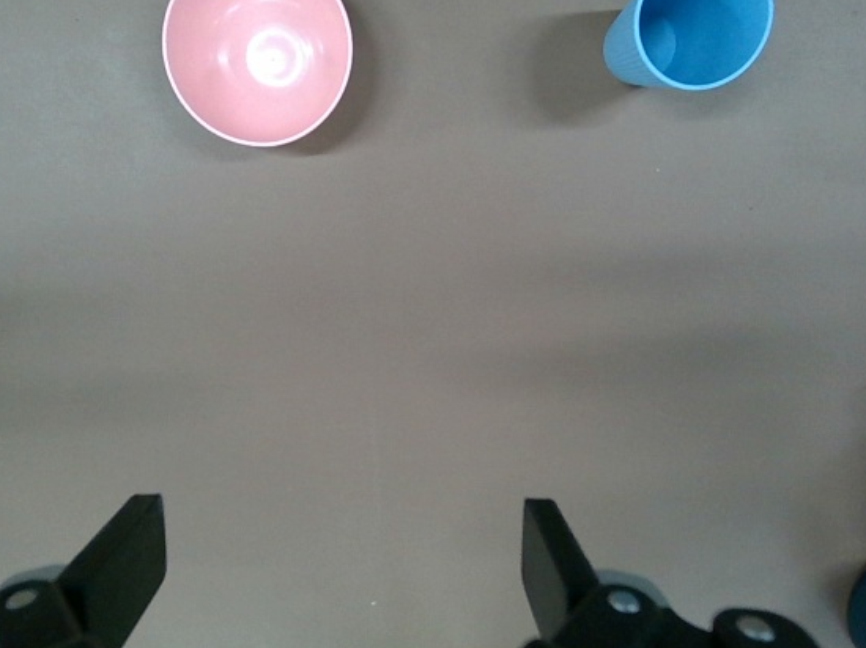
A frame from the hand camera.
Query: The blue cup at pixel [692, 32] — how much sideways and how much up or down to line up (m)? No need to be exact. Leave out the unit. Positive means right and down.
Result: (0.24, -0.22)
Query: Does the robot need to move its hand up or down, as its camera sees things, to point at the pink bowl at pixel [257, 47]?
Result: up
Query: How far forward until the jaws are level with the pink bowl at pixel [257, 47] (m)? No need to be exact. Leave out the unit.
Result: 0.33
